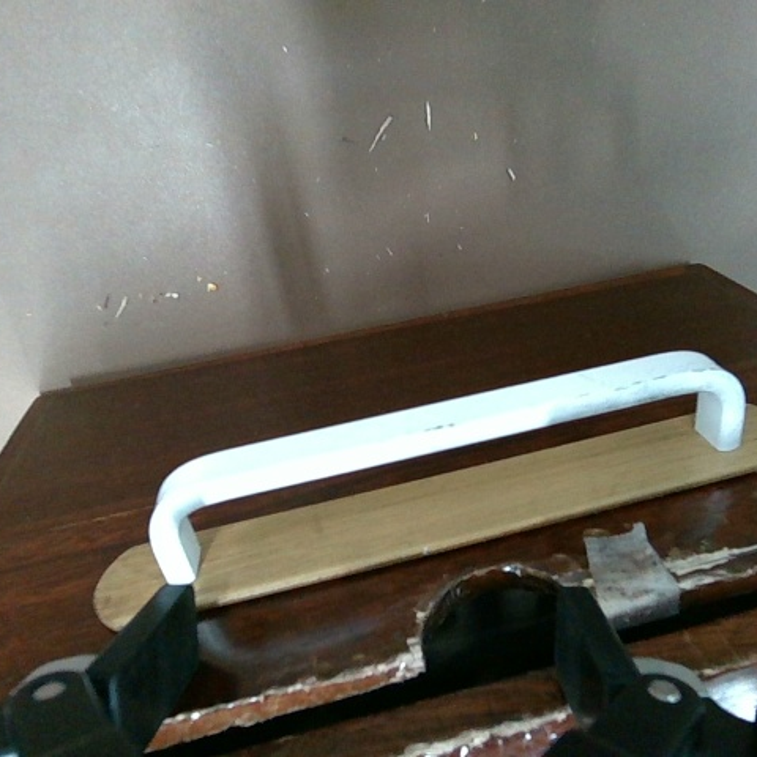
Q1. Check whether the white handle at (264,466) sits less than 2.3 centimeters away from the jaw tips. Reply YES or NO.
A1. NO

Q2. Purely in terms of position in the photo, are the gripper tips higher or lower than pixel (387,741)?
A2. higher

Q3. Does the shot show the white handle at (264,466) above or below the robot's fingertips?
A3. above

